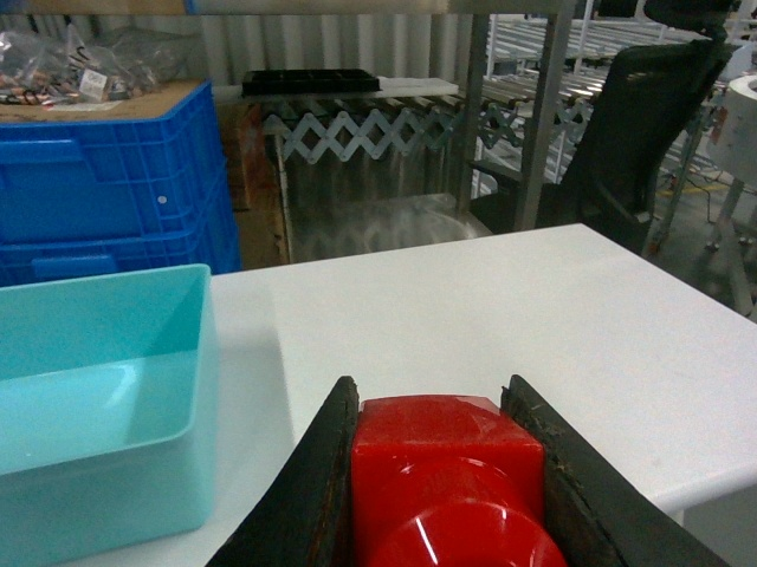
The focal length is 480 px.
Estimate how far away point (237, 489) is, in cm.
37.2
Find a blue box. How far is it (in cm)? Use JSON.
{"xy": [105, 366], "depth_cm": 49.1}
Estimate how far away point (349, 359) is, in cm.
51.8
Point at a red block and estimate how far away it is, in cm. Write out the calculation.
Pixel: (444, 471)
Endpoints: (351, 480), (543, 480)
Size in pixels = 543 - 351 = 192 px
Actual size ≈ 2.9 cm
Distance from the camera = focal length · actual size / size in pixels = 480 · 2.9 / 192 = 7.2 cm
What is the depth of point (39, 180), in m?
0.607
